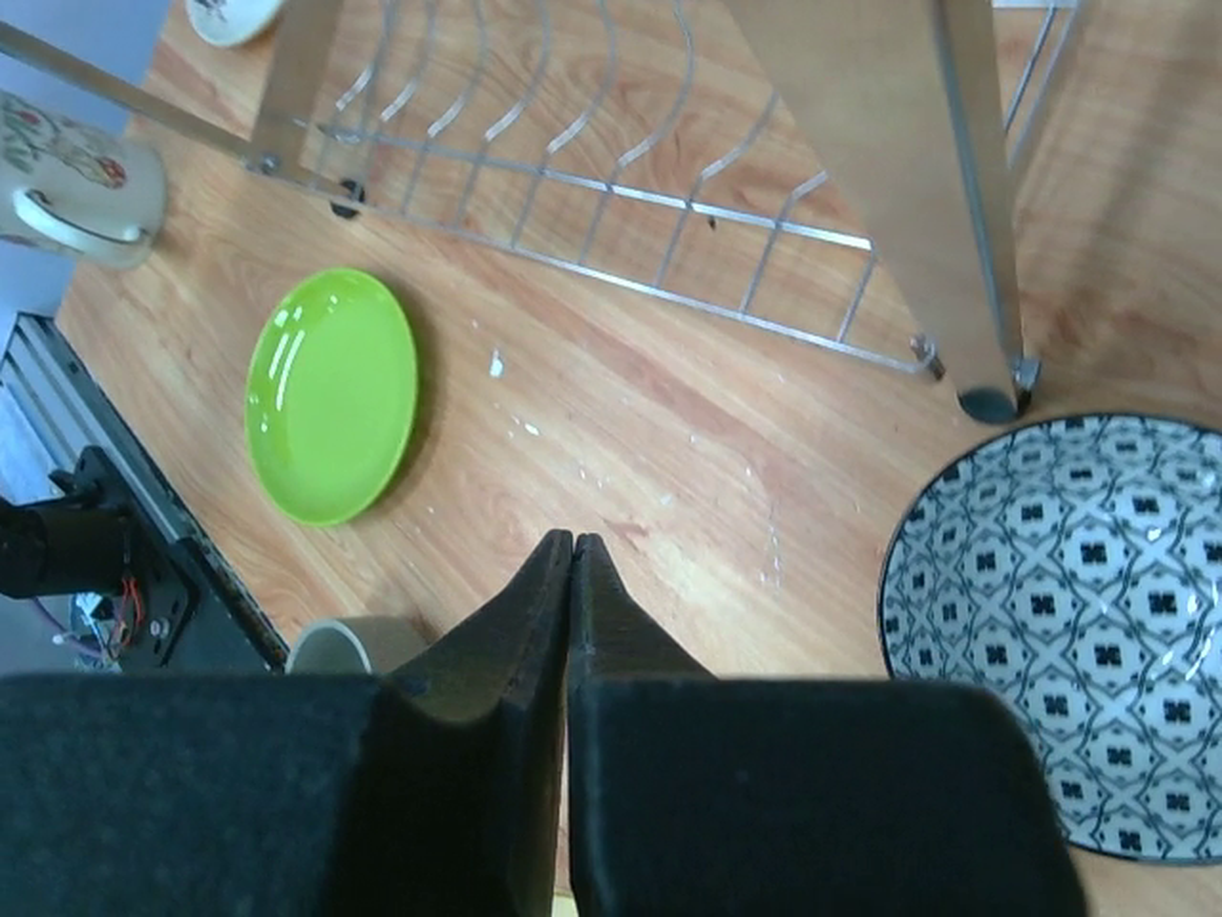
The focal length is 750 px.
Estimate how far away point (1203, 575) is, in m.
0.219
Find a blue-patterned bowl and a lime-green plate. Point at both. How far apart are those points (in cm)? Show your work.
Blue-patterned bowl: pixel (1054, 568), depth ~ 24.2 cm
Lime-green plate: pixel (333, 383), depth ~ 44.5 cm
Gap across the image ~ 32.1 cm
Depth gap = 44.5 - 24.2 = 20.3 cm
Distance = sqrt(gap across the image**2 + depth gap**2) = sqrt(32.1**2 + 20.3**2) = 38.0 cm
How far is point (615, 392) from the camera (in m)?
0.349
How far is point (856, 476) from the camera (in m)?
0.288
